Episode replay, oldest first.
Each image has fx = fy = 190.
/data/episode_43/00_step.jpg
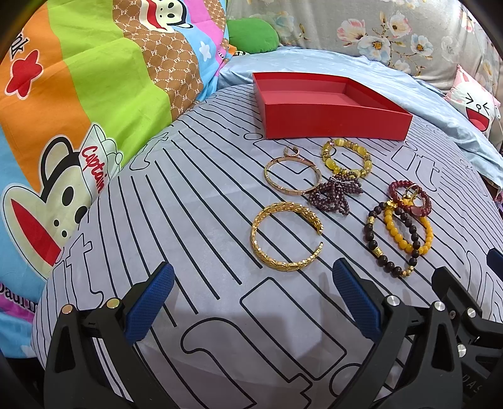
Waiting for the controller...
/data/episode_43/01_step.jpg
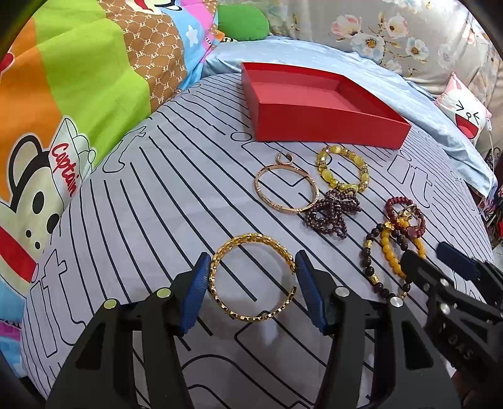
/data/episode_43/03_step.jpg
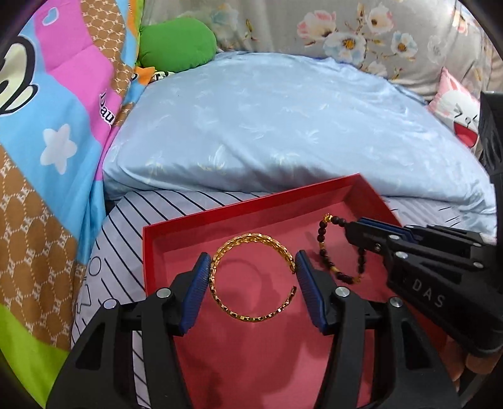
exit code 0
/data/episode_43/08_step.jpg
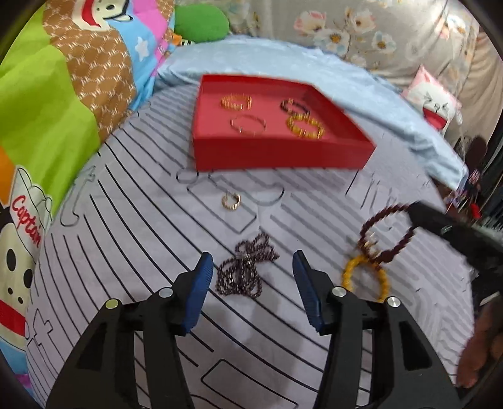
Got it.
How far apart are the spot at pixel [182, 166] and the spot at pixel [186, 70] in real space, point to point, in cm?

around 32.3 cm

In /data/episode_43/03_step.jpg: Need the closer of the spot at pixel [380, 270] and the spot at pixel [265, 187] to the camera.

the spot at pixel [380, 270]

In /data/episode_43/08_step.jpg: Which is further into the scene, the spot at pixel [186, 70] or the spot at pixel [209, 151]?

the spot at pixel [186, 70]

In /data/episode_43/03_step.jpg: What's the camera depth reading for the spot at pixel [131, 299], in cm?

around 15.1 cm

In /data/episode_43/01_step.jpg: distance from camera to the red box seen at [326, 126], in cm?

around 20.6 cm

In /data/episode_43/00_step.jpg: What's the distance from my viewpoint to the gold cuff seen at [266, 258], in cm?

around 13.1 cm

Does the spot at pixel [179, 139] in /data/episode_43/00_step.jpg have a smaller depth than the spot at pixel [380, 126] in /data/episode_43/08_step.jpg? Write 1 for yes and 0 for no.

1

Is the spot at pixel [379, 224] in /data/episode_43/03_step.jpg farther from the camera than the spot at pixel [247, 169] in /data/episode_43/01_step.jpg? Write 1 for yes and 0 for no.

0

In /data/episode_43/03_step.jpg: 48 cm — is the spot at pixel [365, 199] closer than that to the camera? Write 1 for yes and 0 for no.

1

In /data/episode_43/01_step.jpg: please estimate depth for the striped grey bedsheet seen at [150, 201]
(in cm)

around 15.7 cm

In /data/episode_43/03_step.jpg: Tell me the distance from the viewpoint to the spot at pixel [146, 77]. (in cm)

around 42.7 cm

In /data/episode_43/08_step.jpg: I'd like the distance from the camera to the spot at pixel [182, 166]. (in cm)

around 21.5 cm

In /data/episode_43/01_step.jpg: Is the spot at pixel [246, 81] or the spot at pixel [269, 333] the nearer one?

the spot at pixel [269, 333]

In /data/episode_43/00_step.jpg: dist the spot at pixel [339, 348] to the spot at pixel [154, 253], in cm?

around 15.4 cm

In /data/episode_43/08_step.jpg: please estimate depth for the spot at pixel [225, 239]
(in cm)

around 17.1 cm

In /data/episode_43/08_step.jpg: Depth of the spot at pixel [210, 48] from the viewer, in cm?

around 54.1 cm

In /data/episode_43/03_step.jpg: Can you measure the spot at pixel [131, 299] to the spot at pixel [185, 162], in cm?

around 16.9 cm

